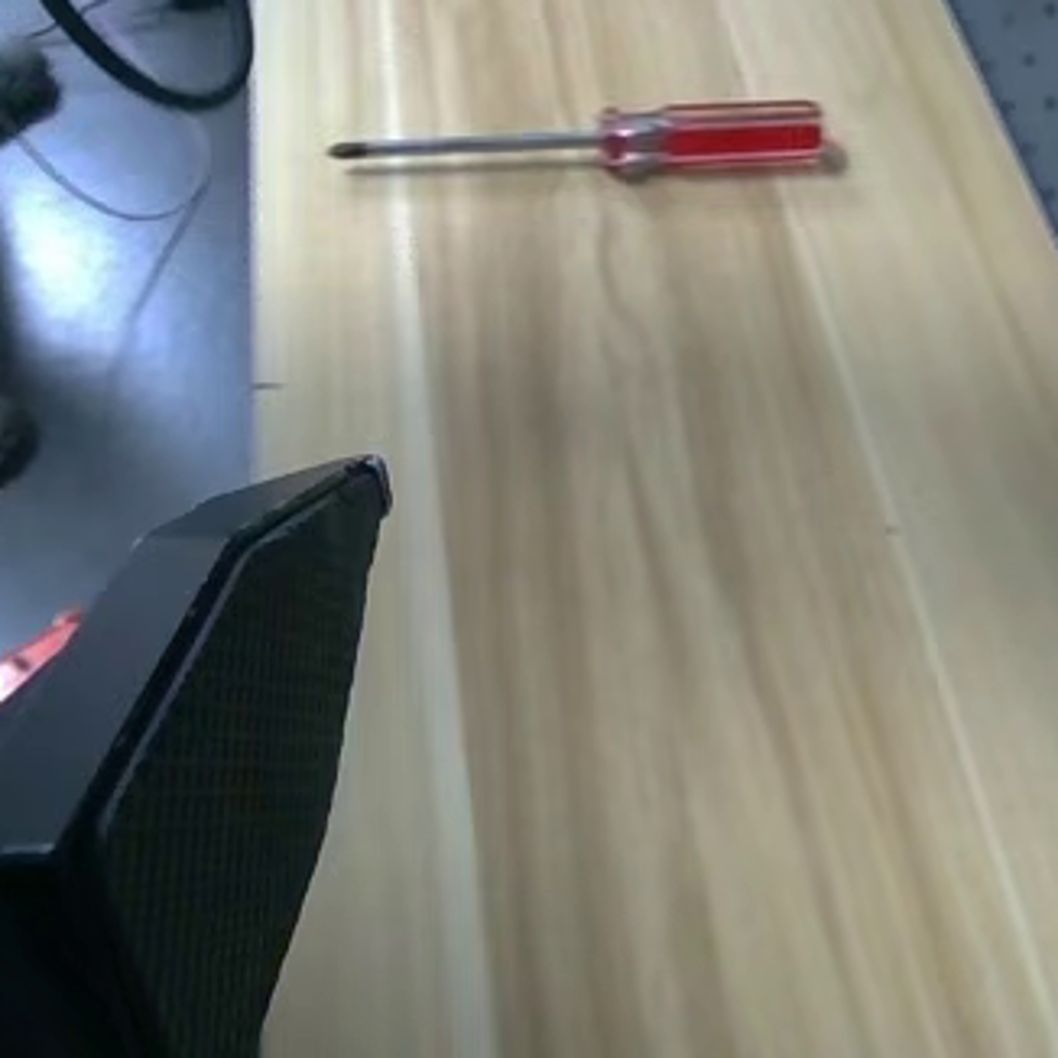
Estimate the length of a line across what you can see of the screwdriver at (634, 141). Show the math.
Actual size ≈ 17.1 cm
Endpoints: (352, 158), (822, 131)
Size in pixels = sqrt((822 - 352)^2 + (158 - 131)^2) = 471 px
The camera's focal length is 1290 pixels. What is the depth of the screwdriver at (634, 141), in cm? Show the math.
Distance from the camera = focal length * actual size / size in pixels = 1290 * 17.1 / 471 = 46.8 cm
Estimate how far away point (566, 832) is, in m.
0.331
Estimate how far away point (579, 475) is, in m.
0.392
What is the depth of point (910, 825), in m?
0.344
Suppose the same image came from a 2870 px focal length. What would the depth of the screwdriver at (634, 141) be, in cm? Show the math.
Distance from the camera = focal length * actual size / size in pixels = 2870 * 17.1 / 471 = 104.2 cm
